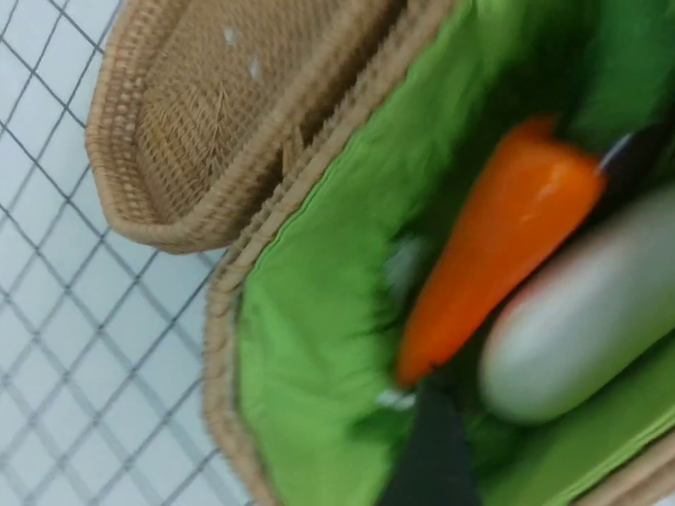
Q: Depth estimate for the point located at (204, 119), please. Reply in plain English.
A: It's about 35.6 centimetres away.
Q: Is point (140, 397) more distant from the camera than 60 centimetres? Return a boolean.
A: False
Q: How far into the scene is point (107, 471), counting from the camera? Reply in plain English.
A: Depth: 44.5 centimetres.
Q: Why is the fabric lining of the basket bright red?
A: The fabric lining isn't red; it's green.
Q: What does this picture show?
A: It shows a slightly blurry close view into a green-lined woven basket holding an orange carrot-like item and a pale elongated item, with another woven piece next to it.
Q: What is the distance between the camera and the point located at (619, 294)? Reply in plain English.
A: It's roughly 21.4 centimetres from the lens.
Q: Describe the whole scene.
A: A woven basket with a green fabric lining sits on a white surface marked with a grid of dark lines. Inside it are an orange, carrot-shaped item and a pale, rounded, elongated item, along with some dark shapes. A smaller woven piece, like a lid or shallow tray, is beside the basket's edge.
